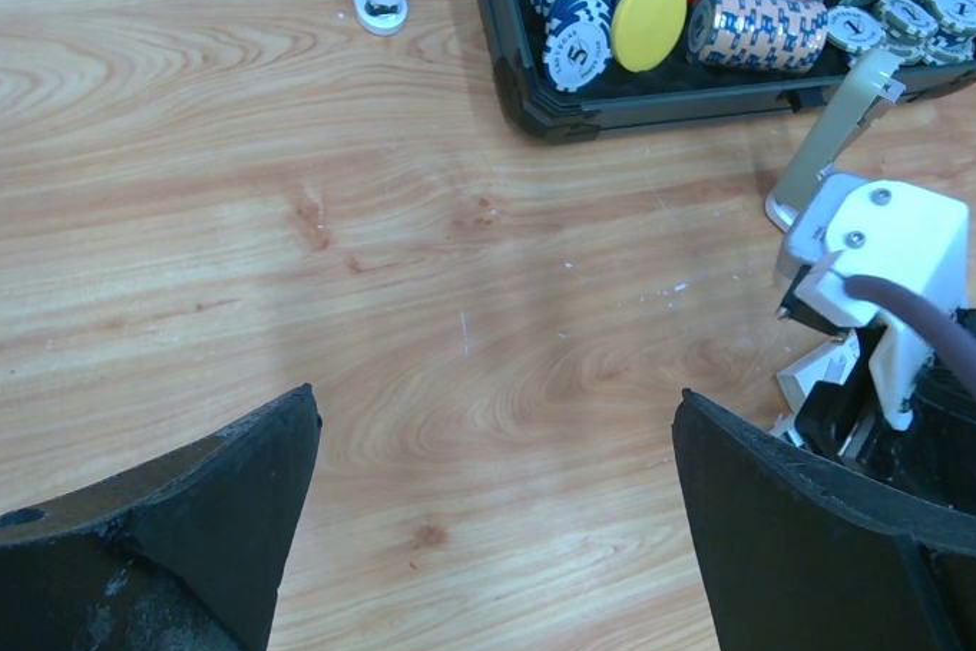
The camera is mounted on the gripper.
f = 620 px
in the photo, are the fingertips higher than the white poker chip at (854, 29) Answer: no
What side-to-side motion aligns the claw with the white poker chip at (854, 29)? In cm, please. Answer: 21.8 to the right
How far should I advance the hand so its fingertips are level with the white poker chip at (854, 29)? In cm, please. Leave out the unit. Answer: 30.2
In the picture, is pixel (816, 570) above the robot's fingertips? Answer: no
